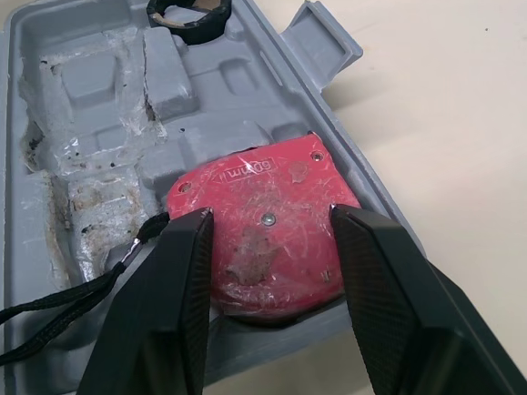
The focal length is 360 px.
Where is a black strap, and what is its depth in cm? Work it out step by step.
Position in the image: (85, 296)
Endpoints: (29, 303), (45, 344)
Size in the image = √((45 − 29)² + (344 − 303)²) = 44 px
Actual size ≈ 1.2 cm
Depth = focal length × actual size / size in the image = 360 × 1.2 / 44 = 9.8 cm
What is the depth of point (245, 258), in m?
0.101
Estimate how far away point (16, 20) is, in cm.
18.5
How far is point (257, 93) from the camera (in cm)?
17.4
